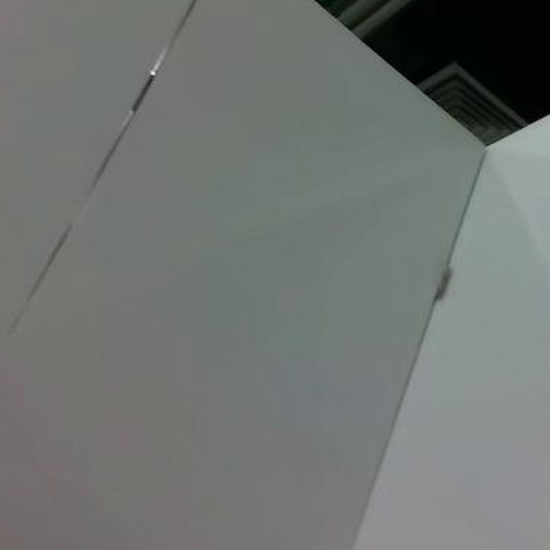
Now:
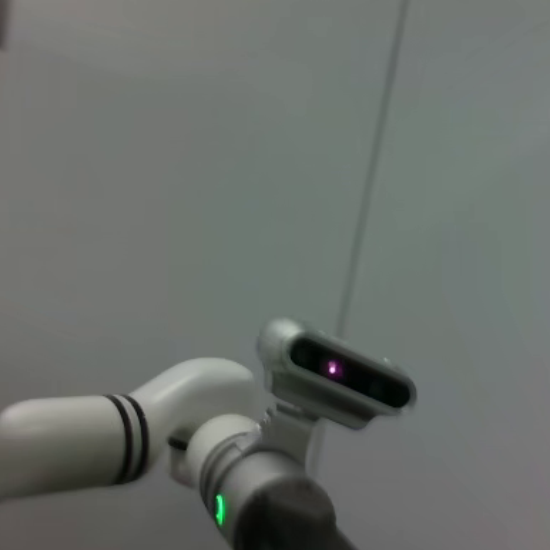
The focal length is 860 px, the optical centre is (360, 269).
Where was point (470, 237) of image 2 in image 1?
[184, 303]
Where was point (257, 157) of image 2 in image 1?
out of view
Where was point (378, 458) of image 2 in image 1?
out of view
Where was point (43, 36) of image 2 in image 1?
out of view
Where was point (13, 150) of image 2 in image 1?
out of view
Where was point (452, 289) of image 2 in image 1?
[146, 358]
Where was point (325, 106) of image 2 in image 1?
[38, 114]
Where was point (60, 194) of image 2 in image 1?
out of view
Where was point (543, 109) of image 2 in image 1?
[302, 185]
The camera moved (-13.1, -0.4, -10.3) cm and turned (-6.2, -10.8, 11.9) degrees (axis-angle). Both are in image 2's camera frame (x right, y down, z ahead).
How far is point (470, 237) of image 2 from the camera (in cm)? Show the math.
Same point in image 1: (184, 303)
Lens distortion: small
With the camera's turn undone = (184, 303) rotated by (6.2, 10.8, -11.9) degrees = (348, 229)
Disparity in x = 348 - 470 = -122 px
Pixels from centre = 348 - 360 = -12 px
Depth = (focal length * move right - pixels from centre * move ahead) / disparity = (860 * (-13.1) - (-12) * (-10.3)) / (-122) = (-11266 - 123.6) / (-122) = -11389.6 / (-122) = 93.4 cm
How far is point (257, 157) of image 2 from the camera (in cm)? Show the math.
Same point in image 1: out of view, so can't triangulate
Estimated depth ≈ 84.8 cm
